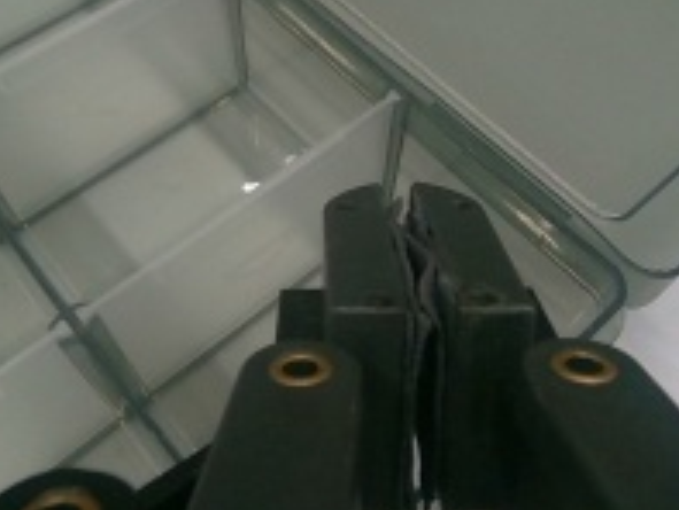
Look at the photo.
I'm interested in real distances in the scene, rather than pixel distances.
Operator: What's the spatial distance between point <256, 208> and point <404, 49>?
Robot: The vector from point <256, 208> to point <404, 49> has a length of 3.1 inches.
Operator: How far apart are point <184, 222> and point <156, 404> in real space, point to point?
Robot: The vector from point <184, 222> to point <156, 404> has a length of 1.6 inches.
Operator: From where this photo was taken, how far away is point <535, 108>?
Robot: Point <535, 108> lies at roughly 6.8 inches from the camera.
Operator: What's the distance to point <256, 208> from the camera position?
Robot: Point <256, 208> sits 4.7 inches from the camera.
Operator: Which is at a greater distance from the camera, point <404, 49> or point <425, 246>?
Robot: As for point <404, 49> and point <425, 246>, the farther away is point <404, 49>.
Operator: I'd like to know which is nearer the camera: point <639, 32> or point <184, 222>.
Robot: Depth-wise, of point <639, 32> and point <184, 222>, the nearer is point <184, 222>.
